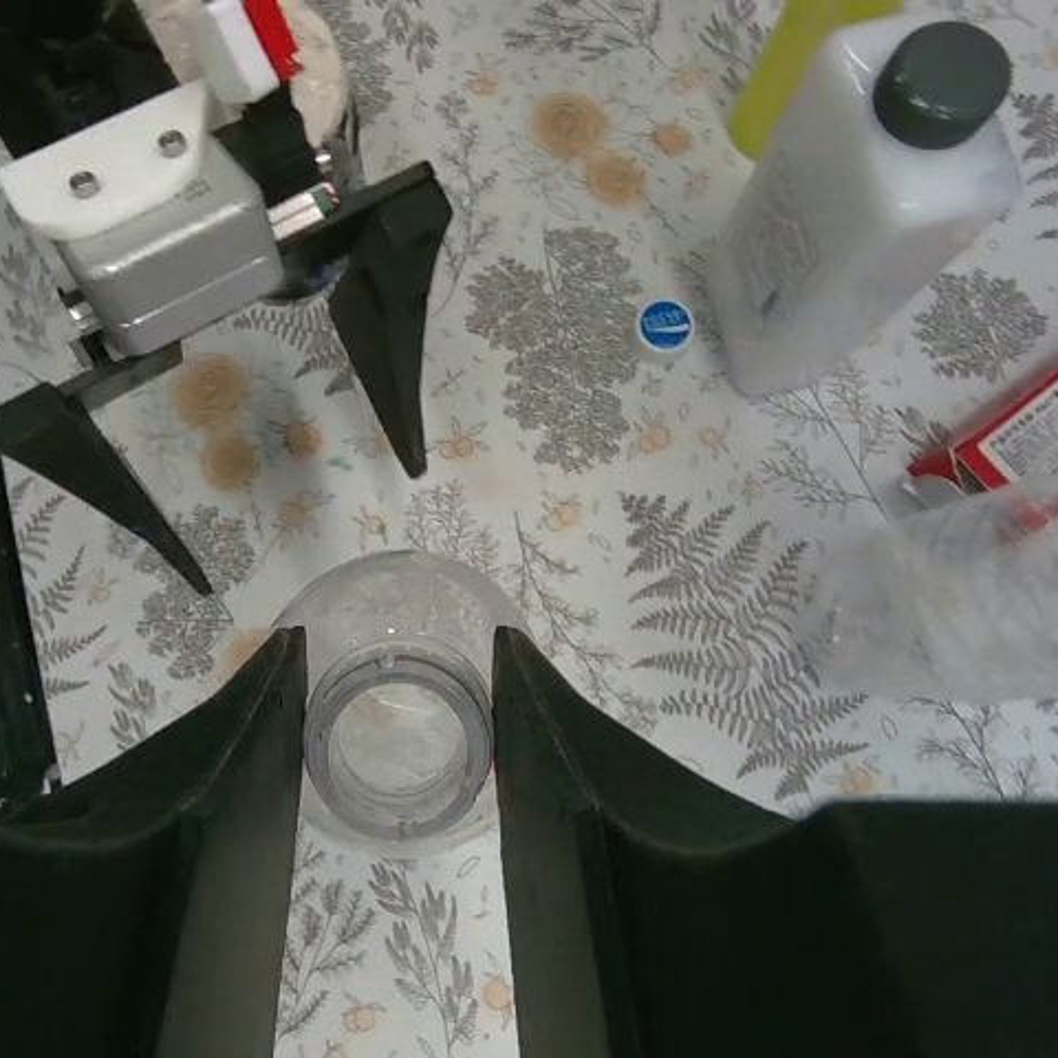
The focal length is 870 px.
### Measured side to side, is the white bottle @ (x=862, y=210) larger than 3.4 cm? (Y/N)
Y

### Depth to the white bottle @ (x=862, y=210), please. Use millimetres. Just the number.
281

